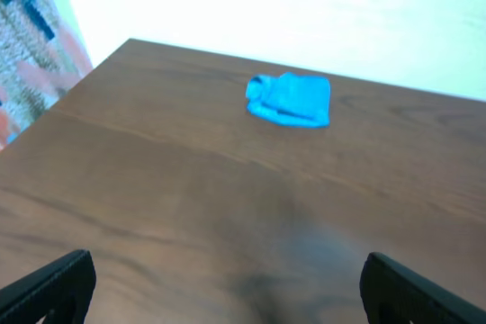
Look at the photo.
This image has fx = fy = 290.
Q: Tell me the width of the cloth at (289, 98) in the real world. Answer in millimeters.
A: 166 mm
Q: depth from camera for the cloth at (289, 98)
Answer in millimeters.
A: 600 mm
